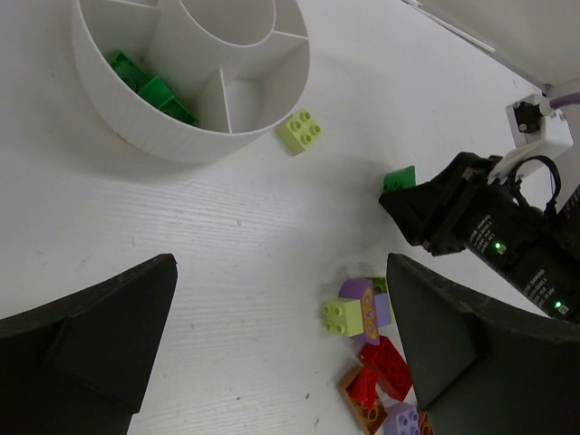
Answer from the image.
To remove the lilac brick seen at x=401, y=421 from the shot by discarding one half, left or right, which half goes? right
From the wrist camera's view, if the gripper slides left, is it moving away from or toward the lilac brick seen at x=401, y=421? away from
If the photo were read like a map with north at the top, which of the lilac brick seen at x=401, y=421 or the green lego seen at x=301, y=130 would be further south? the lilac brick
